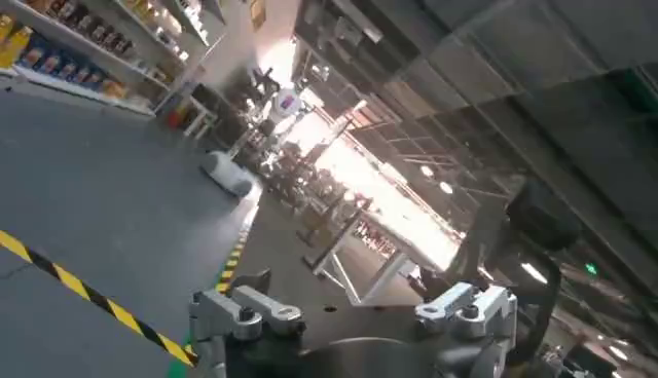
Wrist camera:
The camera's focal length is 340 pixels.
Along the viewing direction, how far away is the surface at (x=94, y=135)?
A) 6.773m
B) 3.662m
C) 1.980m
C)
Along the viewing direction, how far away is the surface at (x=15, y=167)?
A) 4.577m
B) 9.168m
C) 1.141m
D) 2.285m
C)
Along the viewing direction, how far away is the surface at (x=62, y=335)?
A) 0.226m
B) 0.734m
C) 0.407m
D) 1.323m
B)
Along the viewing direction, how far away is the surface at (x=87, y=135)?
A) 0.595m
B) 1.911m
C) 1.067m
B)
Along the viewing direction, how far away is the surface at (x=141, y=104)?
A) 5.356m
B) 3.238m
B)
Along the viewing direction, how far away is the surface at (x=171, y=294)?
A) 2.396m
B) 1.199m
B)
